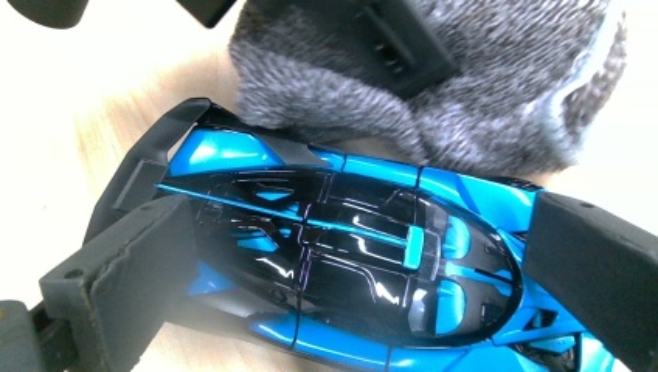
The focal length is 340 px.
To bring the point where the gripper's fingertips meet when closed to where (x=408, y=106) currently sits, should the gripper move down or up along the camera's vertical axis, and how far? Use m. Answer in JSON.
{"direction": "up", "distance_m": 0.033}

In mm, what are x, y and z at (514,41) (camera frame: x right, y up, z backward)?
(58, 45, -105)

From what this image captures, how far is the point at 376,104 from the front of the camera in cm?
10.9

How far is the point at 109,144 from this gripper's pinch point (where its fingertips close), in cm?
11.4

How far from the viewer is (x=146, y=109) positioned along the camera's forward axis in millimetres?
157

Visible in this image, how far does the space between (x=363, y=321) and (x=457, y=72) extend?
0.083 meters

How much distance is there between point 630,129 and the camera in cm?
14.2

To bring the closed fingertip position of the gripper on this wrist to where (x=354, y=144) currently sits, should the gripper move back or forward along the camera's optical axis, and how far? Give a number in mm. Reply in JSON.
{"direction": "forward", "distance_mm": 25}

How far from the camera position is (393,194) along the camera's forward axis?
9.7 cm

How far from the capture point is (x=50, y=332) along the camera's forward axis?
48 mm

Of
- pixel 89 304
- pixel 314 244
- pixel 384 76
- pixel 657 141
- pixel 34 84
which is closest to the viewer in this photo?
pixel 89 304

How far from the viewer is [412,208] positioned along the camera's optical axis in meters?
0.094

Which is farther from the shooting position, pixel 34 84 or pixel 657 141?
pixel 34 84

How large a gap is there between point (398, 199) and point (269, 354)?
0.209 ft

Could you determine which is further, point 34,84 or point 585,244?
point 34,84

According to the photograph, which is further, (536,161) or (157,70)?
(157,70)

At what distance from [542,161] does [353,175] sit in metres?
0.068

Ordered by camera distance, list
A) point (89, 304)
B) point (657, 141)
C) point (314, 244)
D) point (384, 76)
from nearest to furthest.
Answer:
point (89, 304), point (314, 244), point (384, 76), point (657, 141)

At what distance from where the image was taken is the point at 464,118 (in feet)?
0.370

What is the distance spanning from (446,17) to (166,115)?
0.094m

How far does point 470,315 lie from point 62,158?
169 mm

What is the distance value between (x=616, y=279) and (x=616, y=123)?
118 mm

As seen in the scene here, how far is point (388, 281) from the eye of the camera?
8.5cm

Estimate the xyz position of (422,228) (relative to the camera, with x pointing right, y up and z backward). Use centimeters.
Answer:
(2.5, -1.2, -9.0)

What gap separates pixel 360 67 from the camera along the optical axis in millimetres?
109

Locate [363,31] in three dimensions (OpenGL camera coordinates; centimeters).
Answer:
(1.1, 4.6, -10.1)

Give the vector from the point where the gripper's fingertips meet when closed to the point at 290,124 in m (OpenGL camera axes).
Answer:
(-0.022, 0.027, -0.002)
